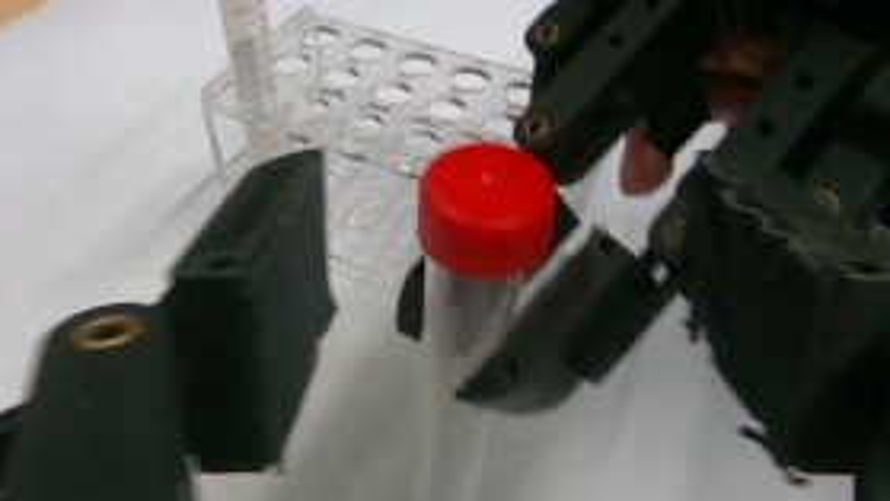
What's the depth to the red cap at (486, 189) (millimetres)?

about 106 millimetres

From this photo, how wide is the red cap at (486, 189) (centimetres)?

about 2.0 centimetres

